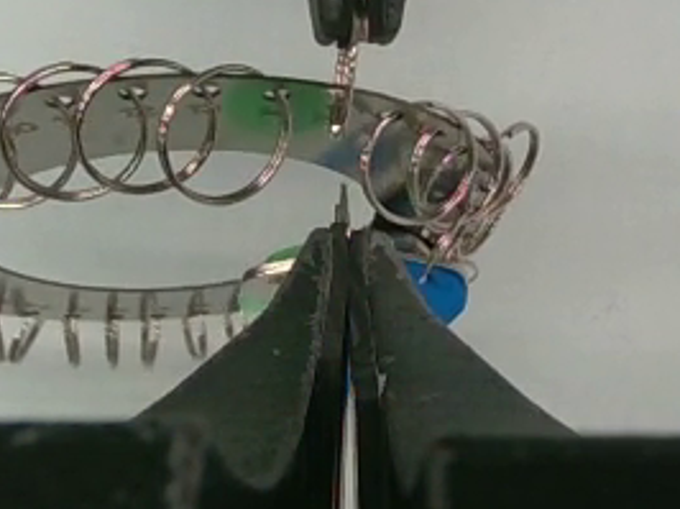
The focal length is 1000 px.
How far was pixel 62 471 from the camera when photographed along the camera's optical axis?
0.04 metres

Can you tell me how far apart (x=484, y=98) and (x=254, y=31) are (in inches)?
4.01

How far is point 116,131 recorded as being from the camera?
0.16 m

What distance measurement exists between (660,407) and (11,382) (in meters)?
0.25

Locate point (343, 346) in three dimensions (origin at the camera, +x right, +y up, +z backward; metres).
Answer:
(0.000, -0.009, -0.102)

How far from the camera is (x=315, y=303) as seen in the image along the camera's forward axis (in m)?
0.11

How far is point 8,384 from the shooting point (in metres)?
0.34

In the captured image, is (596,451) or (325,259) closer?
(596,451)

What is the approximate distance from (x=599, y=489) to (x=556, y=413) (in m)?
0.37

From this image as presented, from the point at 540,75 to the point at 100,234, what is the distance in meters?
0.20

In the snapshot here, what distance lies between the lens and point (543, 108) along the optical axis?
431mm

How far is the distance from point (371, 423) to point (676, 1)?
1.447ft

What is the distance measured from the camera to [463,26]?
431 mm

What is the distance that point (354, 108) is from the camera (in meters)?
0.17

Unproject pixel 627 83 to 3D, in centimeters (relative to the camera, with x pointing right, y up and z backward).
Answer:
(13.1, 7.8, -44.7)

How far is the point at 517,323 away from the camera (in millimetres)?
399

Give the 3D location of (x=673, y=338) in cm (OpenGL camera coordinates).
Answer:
(13.8, -3.4, -41.7)

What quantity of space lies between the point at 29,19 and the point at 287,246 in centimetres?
13.2

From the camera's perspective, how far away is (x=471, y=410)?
0.08m

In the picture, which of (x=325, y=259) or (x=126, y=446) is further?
(x=325, y=259)
